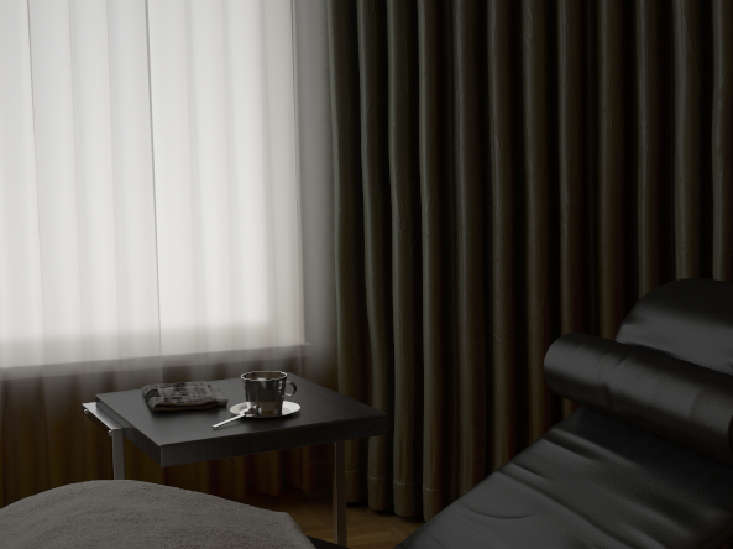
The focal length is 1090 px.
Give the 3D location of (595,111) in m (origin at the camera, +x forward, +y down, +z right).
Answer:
(2.94, -0.43, 0.61)

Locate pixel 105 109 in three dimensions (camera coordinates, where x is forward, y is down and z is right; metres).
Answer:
(3.07, -0.47, -0.75)

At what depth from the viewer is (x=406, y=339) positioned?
10.2 feet

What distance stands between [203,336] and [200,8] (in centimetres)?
96

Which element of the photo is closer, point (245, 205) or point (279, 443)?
point (279, 443)

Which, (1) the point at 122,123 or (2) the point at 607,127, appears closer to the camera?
(2) the point at 607,127

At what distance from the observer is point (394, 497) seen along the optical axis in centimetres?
319

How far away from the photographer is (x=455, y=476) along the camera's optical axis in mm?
3152

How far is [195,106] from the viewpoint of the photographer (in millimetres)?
3119

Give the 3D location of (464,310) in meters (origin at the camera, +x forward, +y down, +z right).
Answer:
(3.03, 0.10, 0.27)

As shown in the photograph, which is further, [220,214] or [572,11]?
[220,214]

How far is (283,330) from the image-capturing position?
331 centimetres

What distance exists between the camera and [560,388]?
2108 mm

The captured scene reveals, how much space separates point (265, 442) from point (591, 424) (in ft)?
2.06

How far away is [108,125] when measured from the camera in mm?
3070

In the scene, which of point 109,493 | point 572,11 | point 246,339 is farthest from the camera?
point 246,339

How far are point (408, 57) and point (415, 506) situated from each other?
1.28 metres

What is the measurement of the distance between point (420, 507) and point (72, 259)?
123cm

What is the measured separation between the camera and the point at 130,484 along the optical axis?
1865 millimetres

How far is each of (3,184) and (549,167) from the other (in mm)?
1509

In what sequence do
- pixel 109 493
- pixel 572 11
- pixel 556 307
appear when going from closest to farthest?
pixel 109 493
pixel 572 11
pixel 556 307

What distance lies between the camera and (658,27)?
281cm

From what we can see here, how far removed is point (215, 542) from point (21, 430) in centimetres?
160
